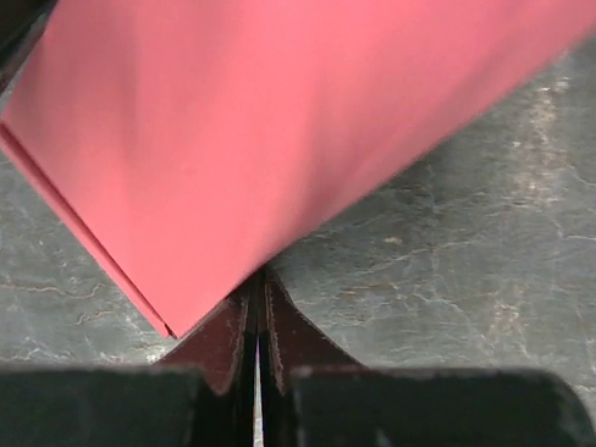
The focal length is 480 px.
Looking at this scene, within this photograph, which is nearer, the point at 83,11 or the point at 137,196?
the point at 83,11

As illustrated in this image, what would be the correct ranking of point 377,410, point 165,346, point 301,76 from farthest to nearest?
point 165,346 > point 301,76 > point 377,410

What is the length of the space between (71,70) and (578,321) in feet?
0.505

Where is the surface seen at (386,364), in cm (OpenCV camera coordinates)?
(2.8, 4.4, 15.3)

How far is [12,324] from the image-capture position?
19.2 cm

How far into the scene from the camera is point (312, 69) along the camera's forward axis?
0.111 metres

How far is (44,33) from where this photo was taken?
123mm

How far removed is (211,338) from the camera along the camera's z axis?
0.297 feet

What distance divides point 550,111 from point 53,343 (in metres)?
0.192

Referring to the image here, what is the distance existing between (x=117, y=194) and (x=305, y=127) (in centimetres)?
6.4

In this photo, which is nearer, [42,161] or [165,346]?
[42,161]

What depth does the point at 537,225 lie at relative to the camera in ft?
0.414

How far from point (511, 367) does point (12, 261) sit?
18.0cm

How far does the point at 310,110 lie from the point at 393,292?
6.1cm

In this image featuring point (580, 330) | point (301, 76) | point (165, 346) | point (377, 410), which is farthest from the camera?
point (165, 346)

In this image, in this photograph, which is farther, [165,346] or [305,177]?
[165,346]

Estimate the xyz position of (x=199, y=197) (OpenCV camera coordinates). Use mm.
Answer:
(-28, -7, 134)

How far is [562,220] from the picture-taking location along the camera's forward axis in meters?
0.124

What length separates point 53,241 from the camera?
170 mm

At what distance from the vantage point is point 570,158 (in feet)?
0.389

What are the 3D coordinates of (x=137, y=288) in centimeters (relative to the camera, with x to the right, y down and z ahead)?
(-5.4, 2.2, 15.7)

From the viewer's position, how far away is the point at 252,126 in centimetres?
12.1

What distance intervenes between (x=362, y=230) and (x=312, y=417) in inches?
4.25
